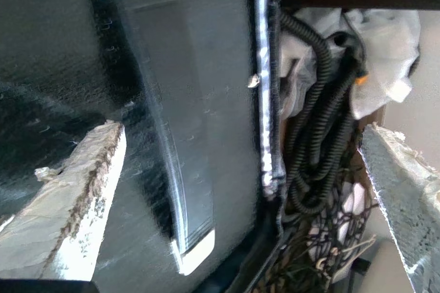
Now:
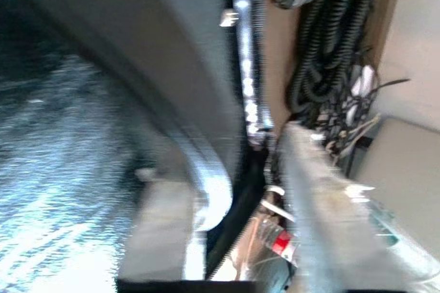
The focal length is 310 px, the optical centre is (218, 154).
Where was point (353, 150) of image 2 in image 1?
[350, 272]
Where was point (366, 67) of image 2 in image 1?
[357, 185]
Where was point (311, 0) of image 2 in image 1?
[296, 114]
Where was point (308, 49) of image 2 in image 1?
[294, 159]
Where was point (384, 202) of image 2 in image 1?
out of view
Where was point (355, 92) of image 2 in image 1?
[346, 209]
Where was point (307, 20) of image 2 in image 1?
[293, 132]
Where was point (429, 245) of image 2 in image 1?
out of view
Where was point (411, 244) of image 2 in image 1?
out of view
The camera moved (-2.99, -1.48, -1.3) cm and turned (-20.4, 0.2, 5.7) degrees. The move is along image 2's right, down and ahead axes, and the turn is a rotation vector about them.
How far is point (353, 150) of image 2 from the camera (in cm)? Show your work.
In image 1: (350, 272)
Lens distortion: small
Without the rotation = (350, 272) rotated by (20.4, -0.2, -5.7) degrees = (346, 144)
Parallax in x = 346 - 353 = -7 px, too small to triangulate
Depth: about 103.7 cm
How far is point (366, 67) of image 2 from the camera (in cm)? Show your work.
In image 1: (357, 185)
Lens distortion: small
Without the rotation = (357, 185) rotated by (20.4, -0.2, -5.7) degrees = (358, 58)
Parallax in y = 58 - 67 = -9 px, too small to triangulate
Depth: about 74.7 cm
